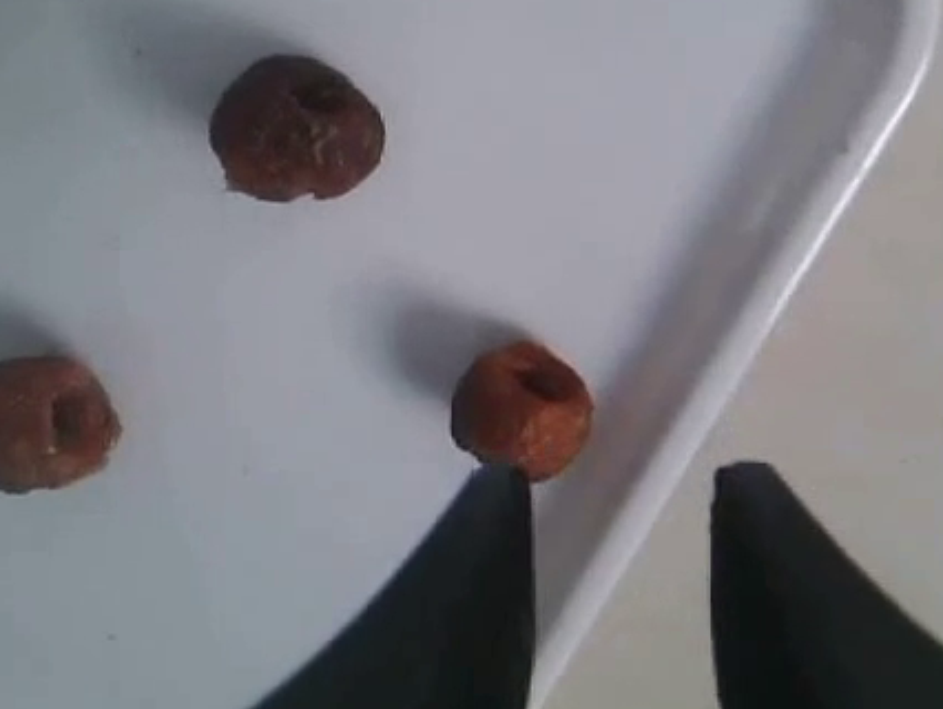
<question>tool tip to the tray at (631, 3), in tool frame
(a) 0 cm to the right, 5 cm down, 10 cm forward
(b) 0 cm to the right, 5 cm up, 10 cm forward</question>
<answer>(b) 0 cm to the right, 5 cm up, 10 cm forward</answer>
